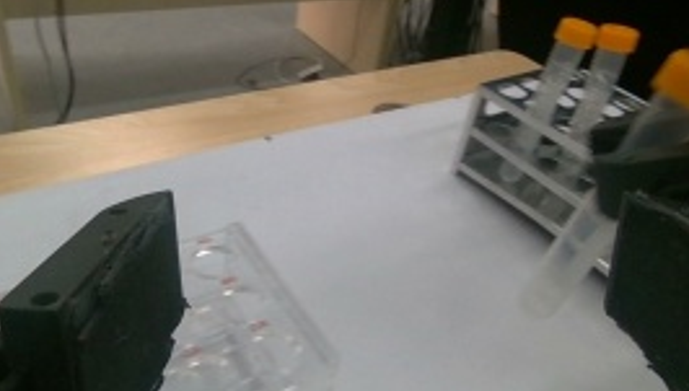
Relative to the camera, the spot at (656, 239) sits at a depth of 8.8 centimetres.
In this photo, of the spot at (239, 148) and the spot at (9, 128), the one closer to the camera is the spot at (239, 148).
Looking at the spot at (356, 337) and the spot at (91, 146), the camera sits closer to the spot at (356, 337).
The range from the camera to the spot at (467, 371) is 28.0 centimetres.
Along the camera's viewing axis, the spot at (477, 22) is 157.5 centimetres out.
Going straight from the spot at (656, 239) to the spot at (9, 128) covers 178.4 centimetres.
